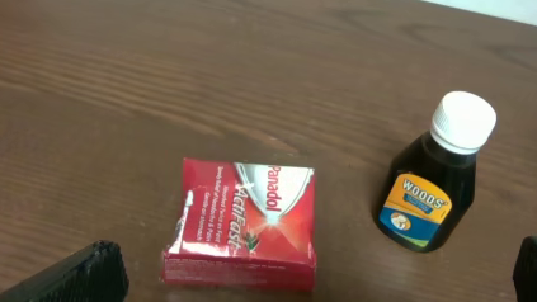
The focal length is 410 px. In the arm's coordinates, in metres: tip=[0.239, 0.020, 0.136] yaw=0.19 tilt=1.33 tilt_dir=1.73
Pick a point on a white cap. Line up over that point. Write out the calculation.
White cap: pixel (464, 121)
Going straight down, the gripper lands: below the picture
Gap right in the picture ≈ 0.088 m
Gap up in the picture ≈ 0.112 m
Picture right, in the arm's axes = (cos(yaw), sin(yaw)) = (cos(0.19), sin(0.19)) = (0.982, 0.189)
Picture up, in the arm's axes = (-sin(yaw), cos(yaw)) = (-0.189, 0.982)
Move = gap right · picture right + gap up · picture up = 0.088 · (0.982, 0.189) + 0.112 · (-0.189, 0.982) = (0.065, 0.127) m
New position = tip + move = (0.239, 0.020) + (0.065, 0.127) = (0.304, 0.147) m
Distance to move = √(0.065² + 0.127²) = 0.143 m
Lined up already (within 0.02 m)? 0.143 ≥ 0.02, so no
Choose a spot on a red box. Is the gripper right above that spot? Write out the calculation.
Red box: pixel (244, 234)
Going straight down, the gripper lands: below the picture
Gap right in the picture ≈ -0.017 m
Gap up in the picture ≈ 0.085 m
Picture right, in the arm's axes = (cos(yaw), sin(yaw)) = (cos(0.19), sin(0.19)) = (0.982, 0.189)
Picture up, in the arm's axes = (-sin(yaw), cos(yaw)) = (-0.189, 0.982)
Move = gap right · picture right + gap up · picture up = -0.017 · (0.982, 0.189) + 0.085 · (-0.189, 0.982) = (-0.033, 0.080) m
New position = tip + move = (0.239, 0.020) + (-0.033, 0.080) = (0.206, 0.100) m
Distance to move = √((-0.033)² + 0.080²) = 0.087 m
Lined up (within 0.02 m)? 0.087 ≥ 0.02, so no
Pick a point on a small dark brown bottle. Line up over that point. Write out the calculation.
Small dark brown bottle: pixel (424, 203)
Going straight down, the gripper lands: below the picture
Gap right in the picture ≈ 0.086 m
Gap up in the picture ≈ 0.106 m
Picture right, in the arm's axes = (cos(yaw), sin(yaw)) = (cos(0.19), sin(0.19)) = (0.982, 0.189)
Picture up, in the arm's axes = (-sin(yaw), cos(yaw)) = (-0.189, 0.982)
Move = gap right · picture right + gap up · picture up = 0.086 · (0.982, 0.189) + 0.106 · (-0.189, 0.982) = (0.064, 0.120) m
New position = tip + move = (0.239, 0.020) + (0.064, 0.120) = (0.303, 0.140) m
Distance to move = √(0.064² + 0.120²) = 0.136 m
Lined up already (within 0.02 m)? 0.136 ≥ 0.02, so no
